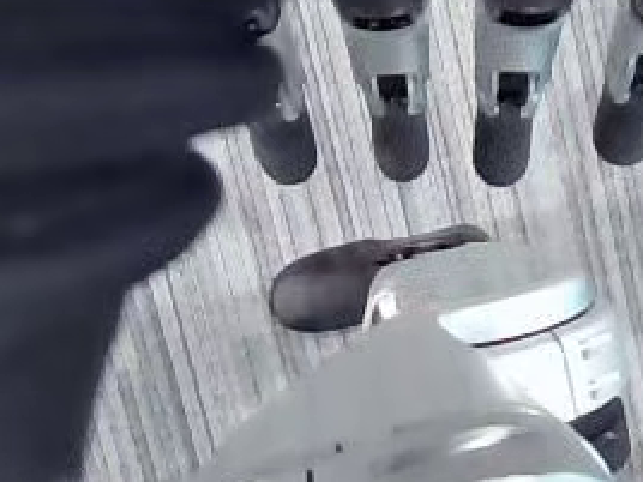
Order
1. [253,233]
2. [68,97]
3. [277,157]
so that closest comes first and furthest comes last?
[68,97] → [277,157] → [253,233]

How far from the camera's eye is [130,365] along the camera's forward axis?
637mm

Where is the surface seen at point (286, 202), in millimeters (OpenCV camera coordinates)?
(-28, -31, 614)

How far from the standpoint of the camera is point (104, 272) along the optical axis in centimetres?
6.9

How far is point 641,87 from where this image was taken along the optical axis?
0.145m

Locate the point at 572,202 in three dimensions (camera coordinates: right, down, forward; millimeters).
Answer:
(208, -32, 611)

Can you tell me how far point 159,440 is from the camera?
25.46 inches

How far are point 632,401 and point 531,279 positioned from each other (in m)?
0.393

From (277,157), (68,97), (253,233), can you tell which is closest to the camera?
(68,97)

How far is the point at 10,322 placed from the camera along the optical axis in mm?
67

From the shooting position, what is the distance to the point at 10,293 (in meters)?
0.065

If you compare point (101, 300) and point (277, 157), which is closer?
point (101, 300)

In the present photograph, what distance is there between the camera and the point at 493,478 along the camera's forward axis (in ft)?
0.453

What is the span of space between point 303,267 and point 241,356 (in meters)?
0.091

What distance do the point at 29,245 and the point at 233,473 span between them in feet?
0.372

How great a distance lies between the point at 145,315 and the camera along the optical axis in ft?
2.067

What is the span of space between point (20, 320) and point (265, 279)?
22.00 inches

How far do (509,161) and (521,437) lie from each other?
0.226 ft

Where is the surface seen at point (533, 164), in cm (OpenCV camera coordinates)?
(17.4, -6.4, 60.7)

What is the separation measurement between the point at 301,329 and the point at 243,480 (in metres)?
0.466

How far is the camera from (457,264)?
32.3 centimetres

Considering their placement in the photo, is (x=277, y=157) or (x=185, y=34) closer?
(x=185, y=34)
